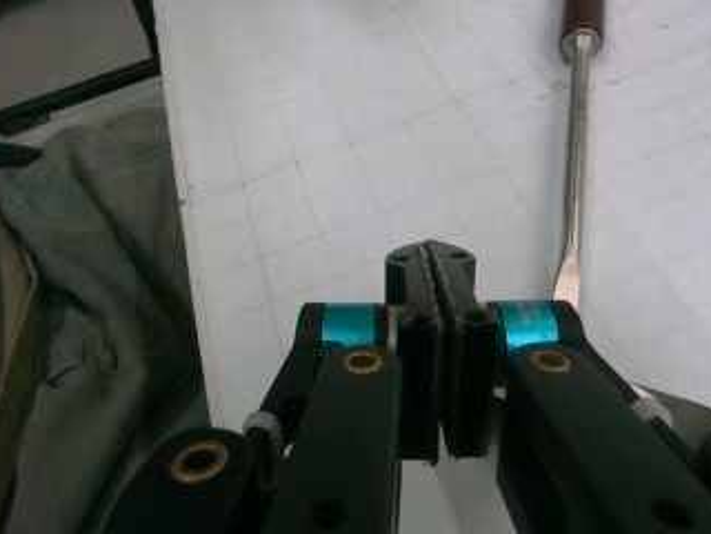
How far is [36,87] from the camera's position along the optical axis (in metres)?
1.461

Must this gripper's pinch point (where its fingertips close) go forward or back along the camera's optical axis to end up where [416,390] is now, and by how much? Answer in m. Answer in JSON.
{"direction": "back", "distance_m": 0.033}

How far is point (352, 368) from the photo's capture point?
6.8cm

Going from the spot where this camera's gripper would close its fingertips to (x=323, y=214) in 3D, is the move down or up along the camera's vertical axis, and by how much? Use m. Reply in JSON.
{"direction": "up", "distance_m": 0.028}

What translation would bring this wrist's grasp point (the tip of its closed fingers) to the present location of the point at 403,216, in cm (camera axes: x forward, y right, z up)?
(6.3, 0.4, 2.6)

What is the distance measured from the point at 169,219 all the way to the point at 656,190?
253 mm

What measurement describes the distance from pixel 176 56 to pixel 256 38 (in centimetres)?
4.5

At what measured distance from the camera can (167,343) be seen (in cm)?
26.7

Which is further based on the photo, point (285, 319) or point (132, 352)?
point (132, 352)

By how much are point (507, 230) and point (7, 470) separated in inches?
9.06

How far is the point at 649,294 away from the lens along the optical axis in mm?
142

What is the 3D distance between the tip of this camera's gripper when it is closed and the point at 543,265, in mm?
64

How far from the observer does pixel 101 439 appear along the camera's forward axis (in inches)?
8.60

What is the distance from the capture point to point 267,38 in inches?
9.82

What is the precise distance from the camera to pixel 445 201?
0.574 ft

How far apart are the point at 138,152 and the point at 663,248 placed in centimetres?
29.1

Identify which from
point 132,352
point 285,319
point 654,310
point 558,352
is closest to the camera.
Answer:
point 558,352

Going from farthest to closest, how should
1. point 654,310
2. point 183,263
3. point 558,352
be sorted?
point 183,263 > point 654,310 > point 558,352

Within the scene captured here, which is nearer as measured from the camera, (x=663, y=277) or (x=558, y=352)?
(x=558, y=352)

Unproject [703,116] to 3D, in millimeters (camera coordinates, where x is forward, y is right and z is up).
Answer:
(170, 127, 55)

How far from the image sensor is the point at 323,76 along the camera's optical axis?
22.5 cm

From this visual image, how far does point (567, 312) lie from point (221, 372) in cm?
11.5

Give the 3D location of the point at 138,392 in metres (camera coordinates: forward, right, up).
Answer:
(0.237, -0.105, -0.061)

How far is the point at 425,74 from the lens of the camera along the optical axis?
0.212 m

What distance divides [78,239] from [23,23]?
1.927m

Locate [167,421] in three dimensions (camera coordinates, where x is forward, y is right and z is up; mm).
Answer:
(243, -93, -77)

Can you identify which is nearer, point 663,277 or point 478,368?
point 478,368
